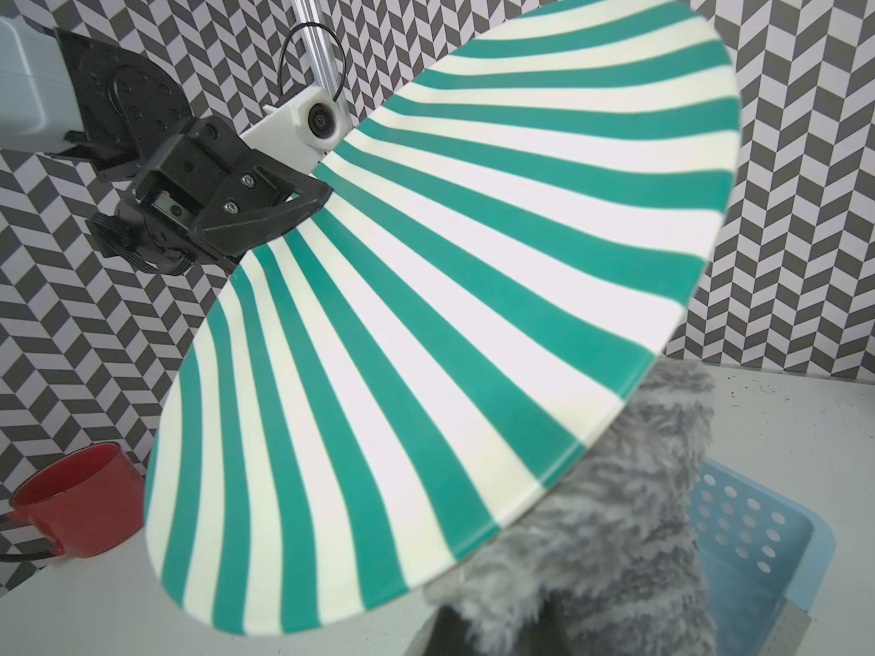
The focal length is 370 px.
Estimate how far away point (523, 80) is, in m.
0.14
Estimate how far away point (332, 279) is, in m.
0.15
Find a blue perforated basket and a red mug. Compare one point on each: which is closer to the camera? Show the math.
Blue perforated basket: pixel (747, 533), depth ≈ 26.3 cm
Red mug: pixel (77, 499), depth ≈ 38.1 cm
Comparison: 26.3 < 38.1
Closer: blue perforated basket
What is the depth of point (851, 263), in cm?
40.2
